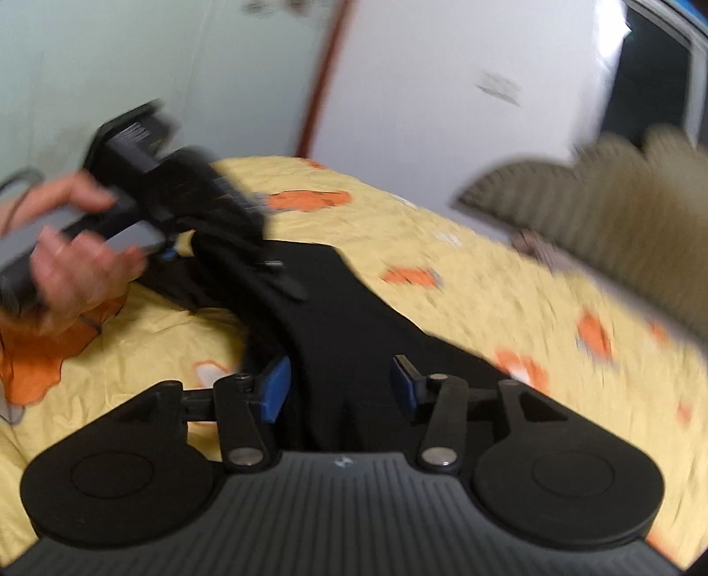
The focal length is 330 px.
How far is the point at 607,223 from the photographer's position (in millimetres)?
1024

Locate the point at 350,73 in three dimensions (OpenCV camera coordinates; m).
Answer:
(0.019, -0.981, 1.312)

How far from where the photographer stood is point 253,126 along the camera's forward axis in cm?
116.7

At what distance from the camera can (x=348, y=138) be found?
144.0 centimetres

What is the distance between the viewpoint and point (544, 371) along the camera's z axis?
343 mm

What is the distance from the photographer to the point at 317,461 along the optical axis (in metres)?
0.056

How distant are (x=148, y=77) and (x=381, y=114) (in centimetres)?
99.8

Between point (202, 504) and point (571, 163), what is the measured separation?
4.820 ft

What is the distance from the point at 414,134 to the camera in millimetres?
1305

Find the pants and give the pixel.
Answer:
(354, 319)

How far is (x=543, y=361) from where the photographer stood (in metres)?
0.363

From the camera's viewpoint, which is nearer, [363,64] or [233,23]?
[233,23]

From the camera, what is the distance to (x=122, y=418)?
6.6 centimetres

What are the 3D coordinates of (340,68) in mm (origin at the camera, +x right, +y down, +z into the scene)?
(-29, -1021, 1320)

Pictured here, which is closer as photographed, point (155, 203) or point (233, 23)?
point (155, 203)

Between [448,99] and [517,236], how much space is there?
642 millimetres

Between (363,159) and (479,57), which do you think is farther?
(363,159)

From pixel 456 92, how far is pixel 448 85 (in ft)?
0.148
